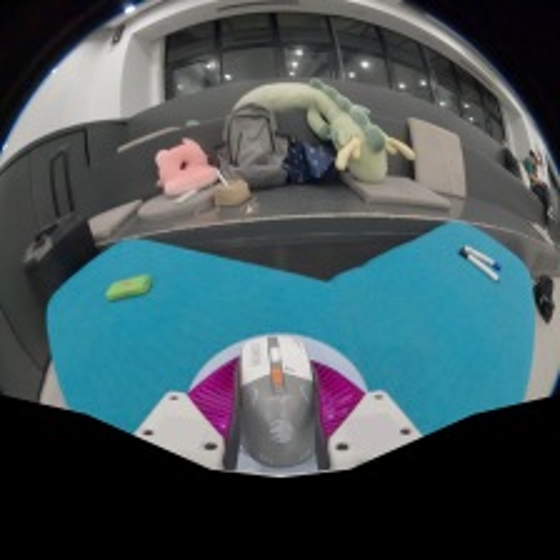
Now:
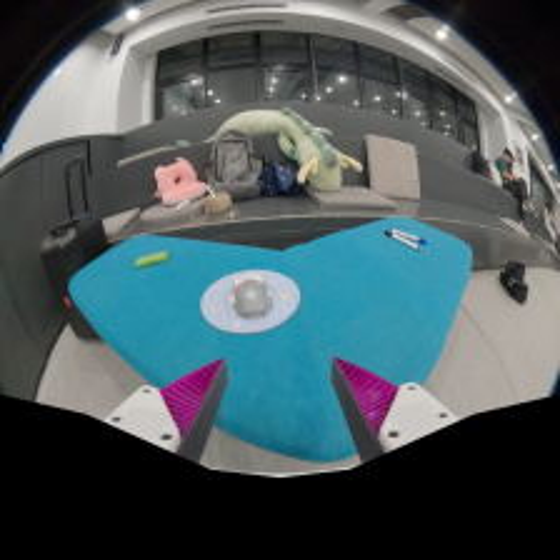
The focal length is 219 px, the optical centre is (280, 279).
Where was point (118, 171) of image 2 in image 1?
[118, 158]
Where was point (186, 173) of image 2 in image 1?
[193, 157]
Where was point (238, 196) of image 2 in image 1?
[258, 183]
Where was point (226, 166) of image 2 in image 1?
[242, 146]
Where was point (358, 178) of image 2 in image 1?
[401, 167]
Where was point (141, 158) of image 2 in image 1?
[143, 142]
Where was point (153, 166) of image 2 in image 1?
[156, 150]
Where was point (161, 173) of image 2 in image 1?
[163, 158]
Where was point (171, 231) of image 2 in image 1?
[168, 233]
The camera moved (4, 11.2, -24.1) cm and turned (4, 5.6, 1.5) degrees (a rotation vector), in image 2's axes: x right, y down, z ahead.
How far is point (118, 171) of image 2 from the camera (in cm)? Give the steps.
Match in image 1: (118, 158)
Lens distortion: too large to triangulate
Depth by eye ≈ 110.7 cm
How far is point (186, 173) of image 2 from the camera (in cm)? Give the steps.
Match in image 1: (193, 157)
Lens distortion: too large to triangulate
Depth by eye ≈ 119.3 cm
